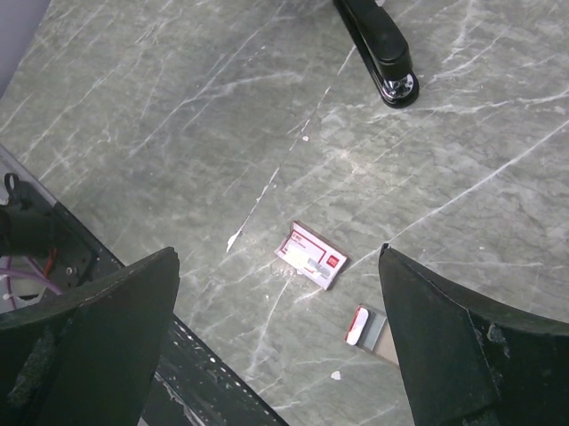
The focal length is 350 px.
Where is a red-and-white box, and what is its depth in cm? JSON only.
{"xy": [305, 250], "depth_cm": 35.2}
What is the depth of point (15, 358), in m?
0.062
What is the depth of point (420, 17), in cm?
34.9
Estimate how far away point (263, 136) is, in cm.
39.7
